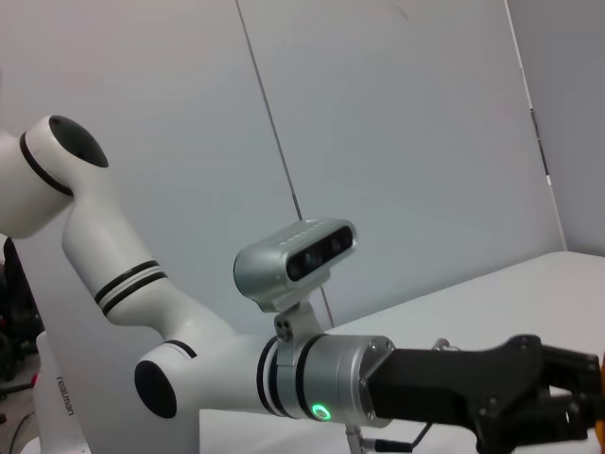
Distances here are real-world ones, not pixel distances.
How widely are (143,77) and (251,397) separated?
1.861 ft

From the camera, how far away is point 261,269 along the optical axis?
15.85 inches

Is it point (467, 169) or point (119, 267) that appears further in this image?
point (467, 169)

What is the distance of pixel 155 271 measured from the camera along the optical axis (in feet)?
1.69

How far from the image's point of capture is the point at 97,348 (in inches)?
34.23

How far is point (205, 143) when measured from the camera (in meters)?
0.87

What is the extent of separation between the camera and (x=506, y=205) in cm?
94.9

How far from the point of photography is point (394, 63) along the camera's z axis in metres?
0.90

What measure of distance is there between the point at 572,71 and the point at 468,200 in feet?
0.79

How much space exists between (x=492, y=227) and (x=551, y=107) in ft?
0.68

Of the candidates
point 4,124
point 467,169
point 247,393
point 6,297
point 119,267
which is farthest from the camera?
point 6,297

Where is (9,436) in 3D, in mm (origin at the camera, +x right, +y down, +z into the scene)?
(-1552, 1081, 2994)

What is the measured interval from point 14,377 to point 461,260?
3.99m

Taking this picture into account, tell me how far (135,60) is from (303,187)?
30.9 centimetres

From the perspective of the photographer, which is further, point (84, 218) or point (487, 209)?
point (487, 209)

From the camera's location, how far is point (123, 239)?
52.1 cm

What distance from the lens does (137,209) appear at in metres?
0.86

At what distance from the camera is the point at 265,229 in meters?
0.90

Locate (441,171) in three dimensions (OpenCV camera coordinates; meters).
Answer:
(0.215, -0.092, 0.928)

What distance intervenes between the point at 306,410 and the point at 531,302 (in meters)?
0.48

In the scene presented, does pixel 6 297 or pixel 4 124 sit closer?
pixel 4 124

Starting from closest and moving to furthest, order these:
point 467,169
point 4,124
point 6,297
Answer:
point 4,124, point 467,169, point 6,297

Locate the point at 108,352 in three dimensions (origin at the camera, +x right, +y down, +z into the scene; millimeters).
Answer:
(-303, 187, 872)
